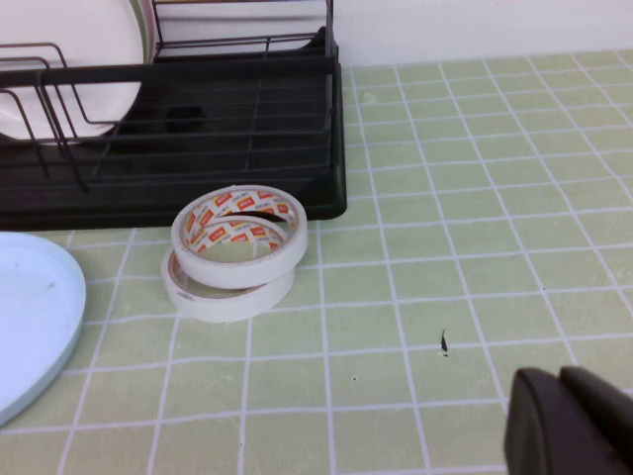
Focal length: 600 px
hey which is further back, the point at (133, 237) or the point at (101, 320)
1) the point at (101, 320)
2) the point at (133, 237)
2) the point at (133, 237)
Tell me how far into the scene the point at (463, 270) sits, measured from the camera.
1) 44 cm
2) 29 cm
3) 19 cm
1) 44 cm
the depth at the point at (466, 377)?
1) 12 cm
2) 37 cm
3) 21 cm
2) 37 cm
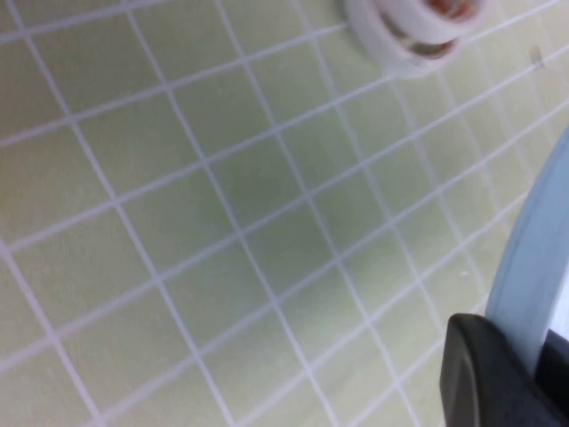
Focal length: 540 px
hey which is further back, the point at (513, 383) or the point at (448, 219)
1) the point at (513, 383)
2) the point at (448, 219)
2) the point at (448, 219)
Tell me how far into the scene the point at (75, 328) sits, measured from the camera.
1) 37 cm
2) 15 cm
3) 10 cm
4) 23 cm
4) 23 cm
the depth at the point at (317, 151)?
1) 15 cm
2) 71 cm
3) 32 cm
4) 7 cm
3) 32 cm
